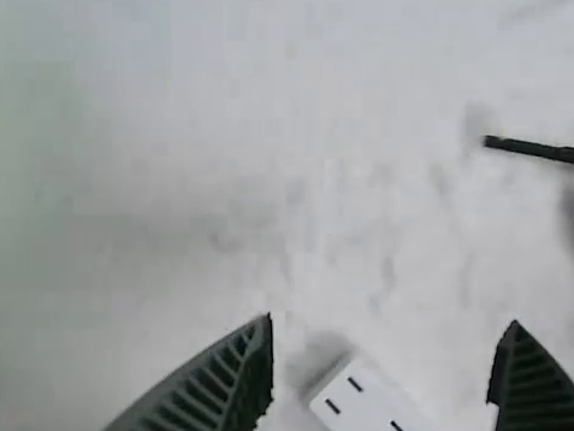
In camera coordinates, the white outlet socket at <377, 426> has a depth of 211 mm.
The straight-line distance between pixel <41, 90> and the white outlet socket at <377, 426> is 218 mm.
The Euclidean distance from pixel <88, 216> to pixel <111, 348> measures 61 mm.
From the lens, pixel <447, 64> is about 235 mm away.
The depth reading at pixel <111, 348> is 242 mm.
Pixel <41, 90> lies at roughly 270 mm from the camera.
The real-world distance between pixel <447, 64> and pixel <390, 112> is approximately 32 mm.
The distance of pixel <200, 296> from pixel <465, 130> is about 134 mm.
